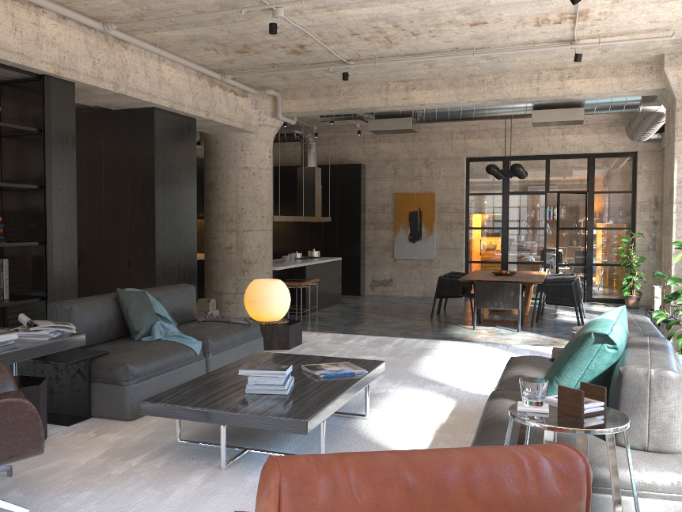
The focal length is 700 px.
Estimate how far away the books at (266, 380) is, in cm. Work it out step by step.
Edge pixels: (239, 374), (292, 376)
True size ≈ 29.4 cm
Size in pixels = √((292 - 239)² + (376 - 374)²) = 53 px
Distance from the camera = focal length × true size / size in pixels = 700 × 29.4 / 53 = 388.3 cm
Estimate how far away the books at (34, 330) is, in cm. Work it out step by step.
Edge pixels: (11, 329), (61, 331)
True size ≈ 28.7 cm
Size in pixels = √((61 - 11)² + (331 - 329)²) = 50 px
Distance from the camera = focal length × true size / size in pixels = 700 × 28.7 / 50 = 401.8 cm
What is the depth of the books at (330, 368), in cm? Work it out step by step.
Edge pixels: (301, 365), (367, 372)
True size ≈ 40.1 cm
Size in pixels = √((367 - 301)² + (372 - 365)²) = 66 px
Distance from the camera = focal length × true size / size in pixels = 700 × 40.1 / 66 = 425.3 cm
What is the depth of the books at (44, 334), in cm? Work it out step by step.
Edge pixels: (17, 334), (64, 332)
True size ≈ 27.4 cm
Size in pixels = √((64 - 17)² + (334 - 332)²) = 47 px
Distance from the camera = focal length × true size / size in pixels = 700 × 27.4 / 47 = 408.1 cm
